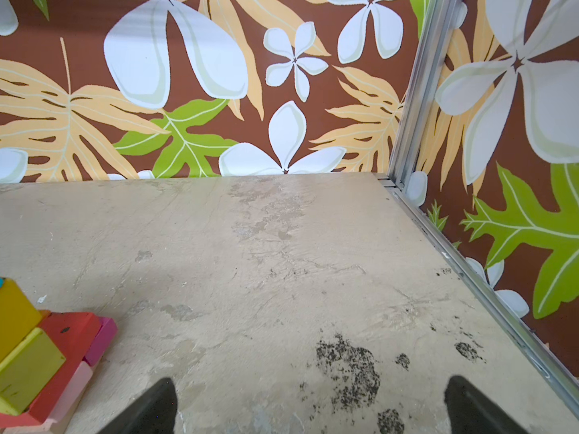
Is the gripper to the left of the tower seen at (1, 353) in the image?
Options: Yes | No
No

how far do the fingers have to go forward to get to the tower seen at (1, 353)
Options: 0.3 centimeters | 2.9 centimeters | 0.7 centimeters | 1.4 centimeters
2.9 centimeters

